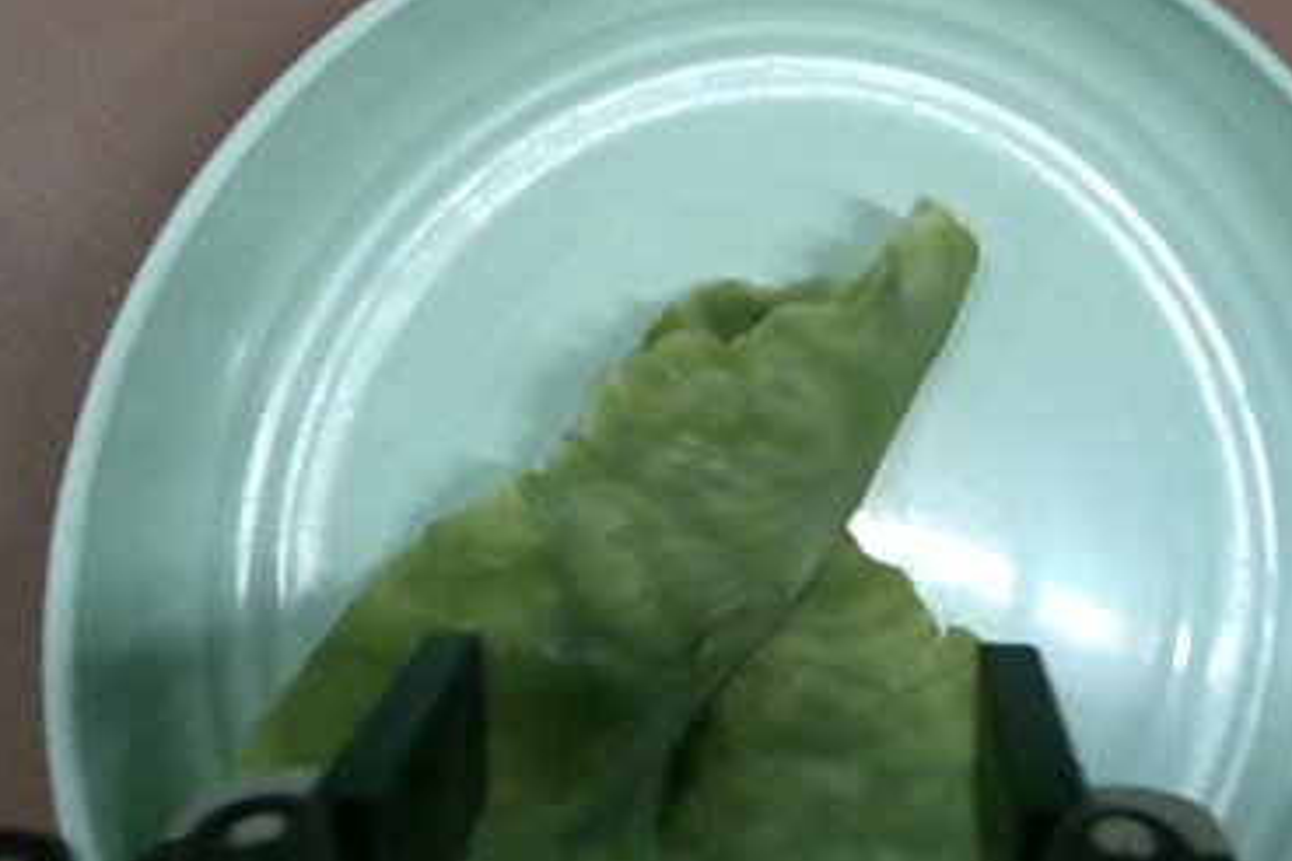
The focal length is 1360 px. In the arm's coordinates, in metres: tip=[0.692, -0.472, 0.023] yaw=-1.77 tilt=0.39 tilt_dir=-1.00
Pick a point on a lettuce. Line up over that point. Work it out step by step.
Lettuce: at (733, 533)
Going straight down, the gripper lands at: (710, 731)
Error right in the picture ≈ 0.002 m
Error up in the picture ≈ 0.025 m
Picture right, in the arm's axes = (cos(yaw), sin(yaw)) = (cos(-1.77), sin(-1.77)) = (-0.198, -0.980)
Picture up, in the arm's axes = (-sin(yaw), cos(yaw)) = (0.980, -0.198)
Move = error right × picture right + error up × picture up = 0.002 × (-0.198, -0.980) + 0.025 × (0.980, -0.198) = (0.024, -0.007) m
Goal = tip + move = (0.692, -0.472) + (0.024, -0.007) = (0.716, -0.479) m
Distance to move = √(0.024² + (-0.007)²) = 0.025 m
Lined up already (within 0.02 m)? 0.025 ≥ 0.02, so no
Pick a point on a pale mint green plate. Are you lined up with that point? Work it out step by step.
Pale mint green plate: at (1258, 358)
Going straight down, the gripper lands at: (710, 731)
Error right in the picture ≈ 0.091 m
Error up in the picture ≈ 0.049 m
Picture right, in the arm's axes = (cos(yaw), sin(yaw)) = (cos(-1.77), sin(-1.77)) = (-0.198, -0.980)
Picture up, in the arm's axes = (-sin(yaw), cos(yaw)) = (0.980, -0.198)
Move = error right × picture right + error up × picture up = 0.091 × (-0.198, -0.980) + 0.049 × (0.980, -0.198) = (0.030, -0.099) m
Goal = tip + move = (0.692, -0.472) + (0.030, -0.099) = (0.722, -0.571) m
Distance to move = √(0.030² + (-0.099)²) = 0.103 m
Lined up (within 0.02 m)? 0.103 ≥ 0.02, so no
